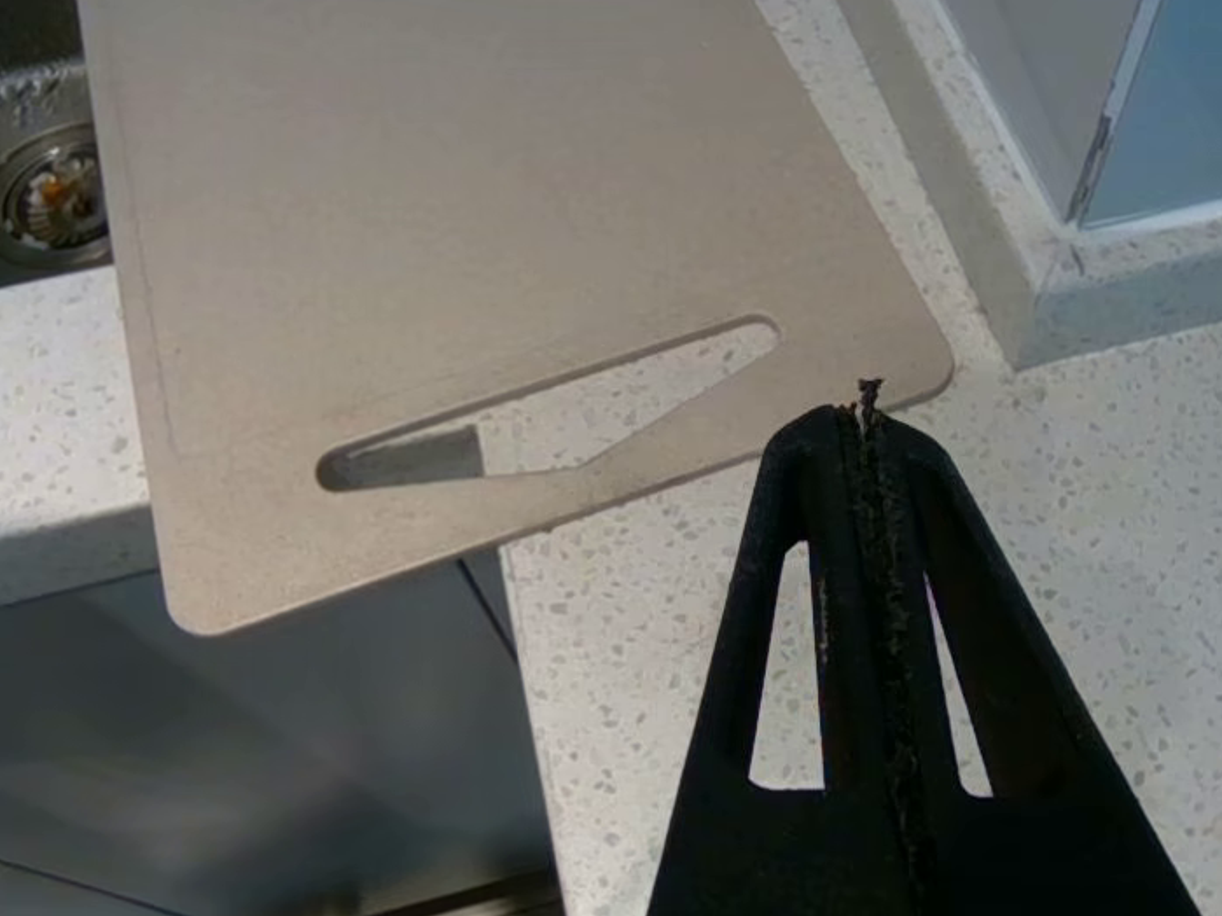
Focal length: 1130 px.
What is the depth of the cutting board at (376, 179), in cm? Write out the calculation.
True span ≈ 24.3 cm
Edge pixels: (118, 264), (780, 49)
Span in the image = √((780 - 118)² + (264 - 49)²) = 696 px
Distance from the camera = focal length × true span / span in the image = 1130 × 24.3 / 696 = 39.5 cm
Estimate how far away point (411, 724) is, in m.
0.557
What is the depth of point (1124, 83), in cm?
28.1
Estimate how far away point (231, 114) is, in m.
0.412
